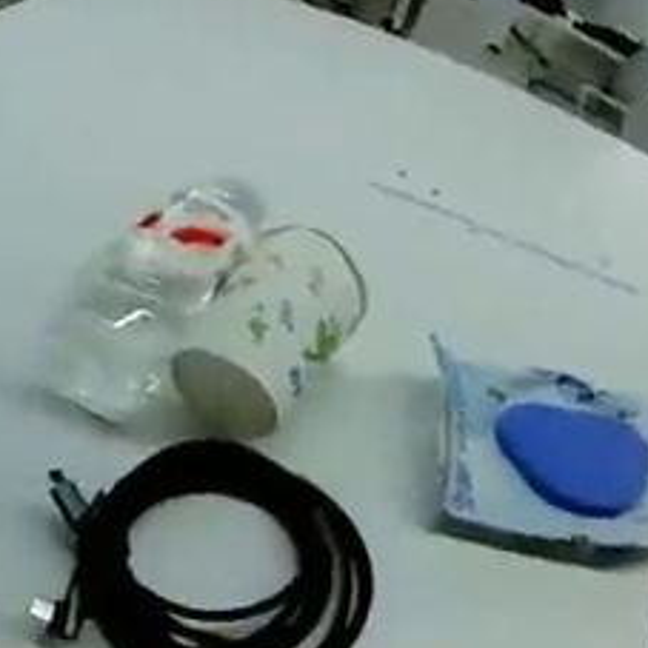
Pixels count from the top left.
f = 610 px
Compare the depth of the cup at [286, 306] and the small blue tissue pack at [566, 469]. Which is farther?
the small blue tissue pack

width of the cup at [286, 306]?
51 mm

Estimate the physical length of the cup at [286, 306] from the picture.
99 mm

